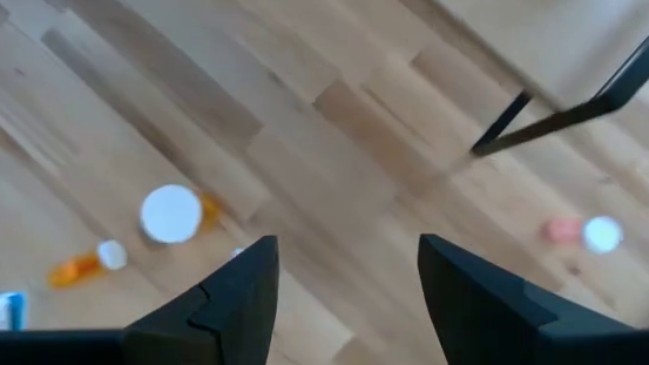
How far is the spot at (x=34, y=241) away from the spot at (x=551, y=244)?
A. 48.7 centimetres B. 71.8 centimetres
A.
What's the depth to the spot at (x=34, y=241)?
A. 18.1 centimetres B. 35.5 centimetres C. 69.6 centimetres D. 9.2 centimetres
B.
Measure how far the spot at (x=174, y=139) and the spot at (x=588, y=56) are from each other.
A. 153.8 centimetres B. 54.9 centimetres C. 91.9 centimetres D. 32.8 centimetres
D.
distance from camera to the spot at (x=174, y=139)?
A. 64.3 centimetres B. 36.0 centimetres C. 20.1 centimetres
B.
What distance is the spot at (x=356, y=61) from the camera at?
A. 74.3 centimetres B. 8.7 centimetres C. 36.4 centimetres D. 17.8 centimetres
C.
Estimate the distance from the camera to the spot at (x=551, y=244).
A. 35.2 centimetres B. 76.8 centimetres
A.
